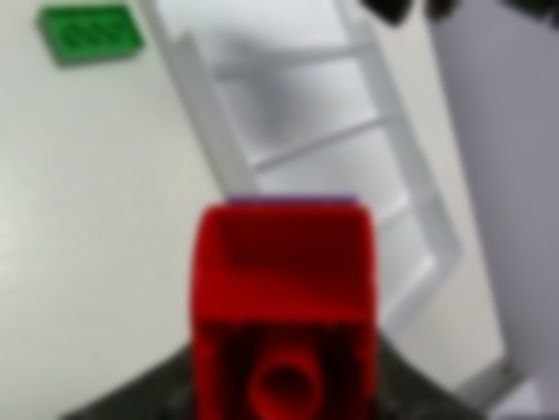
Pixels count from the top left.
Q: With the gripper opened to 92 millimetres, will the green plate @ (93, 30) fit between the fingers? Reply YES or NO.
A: YES
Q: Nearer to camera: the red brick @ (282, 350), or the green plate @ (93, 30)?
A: the red brick
